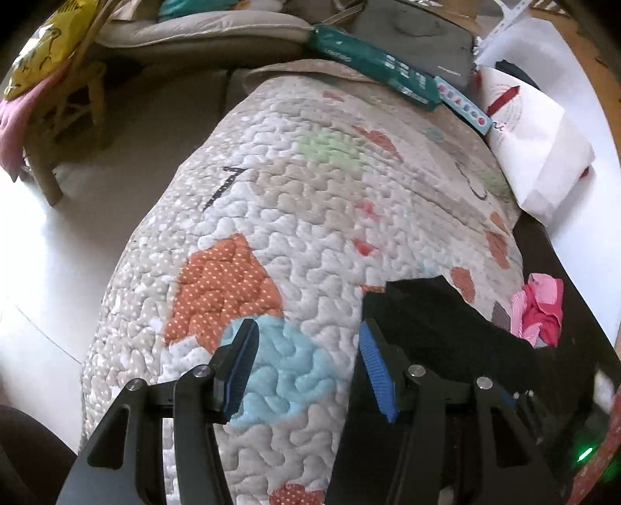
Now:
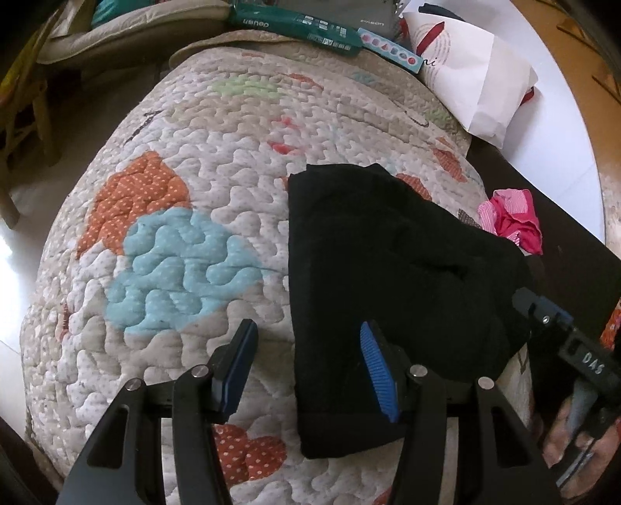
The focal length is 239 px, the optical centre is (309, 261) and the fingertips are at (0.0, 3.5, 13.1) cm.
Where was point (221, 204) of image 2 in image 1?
[310, 317]
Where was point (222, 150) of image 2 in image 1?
[311, 249]
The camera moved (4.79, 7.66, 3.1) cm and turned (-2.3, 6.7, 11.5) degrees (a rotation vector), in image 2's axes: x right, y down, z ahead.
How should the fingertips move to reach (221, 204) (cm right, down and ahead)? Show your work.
In image 1: (310, 317)
Lens distortion: small
With the camera's turn undone = (310, 317) rotated by (2.3, -6.7, -11.5) degrees = (292, 309)
Shift in y = 309 - 204 = 105 px
Pixels from centre = 309 - 261 = 48 px
Depth = (focal length * move down - pixels from centre * move ahead) / shift = (239 * 7.66 - 48 * 3.1) / 105 = (1830.74 - 148.8) / 105 = 1681.94 / 105 = 16.0 cm
Right of the camera ~ -6.3 cm
Down from the camera ~ -4.1 cm
From the fingertips = (right, down, depth) - fingertips = (-6.3, -4.1, 16.0) - (0.0, 3.5, 13.1) = (-6.3, -7.6, 2.9) cm
Would closing now pinch that exact spot? no
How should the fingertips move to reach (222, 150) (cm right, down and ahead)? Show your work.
In image 1: (311, 249)
Lens distortion: too large to triangulate
Depth ~ 17.7 cm
Right of the camera ~ -7.4 cm
Down from the camera ~ -9.4 cm
From the fingertips = (right, down, depth) - fingertips = (-7.4, -9.4, 17.7) - (0.0, 3.5, 13.1) = (-7.4, -12.9, 4.6) cm
Would closing now pinch that exact spot? no
